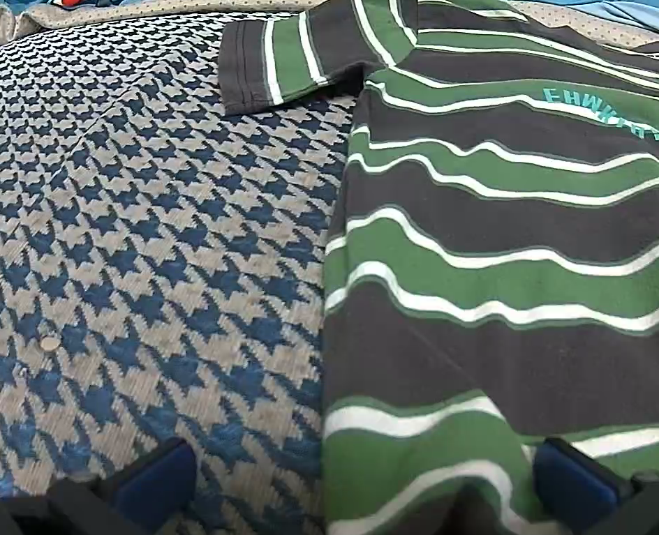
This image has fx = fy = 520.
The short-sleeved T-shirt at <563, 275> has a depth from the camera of 7 in.
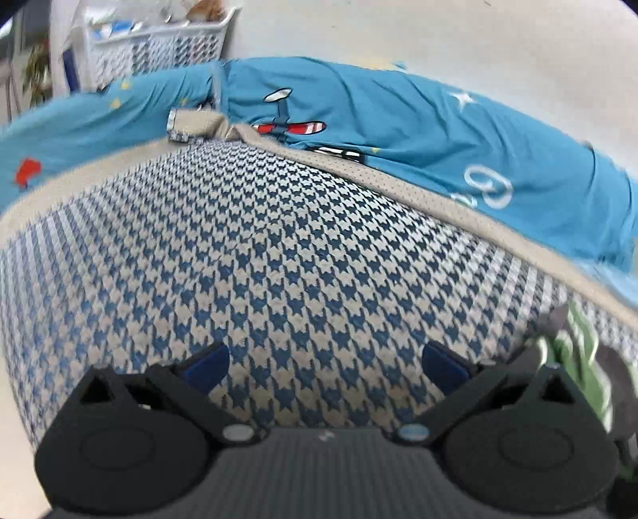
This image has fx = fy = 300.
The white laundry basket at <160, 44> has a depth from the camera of 17 in.
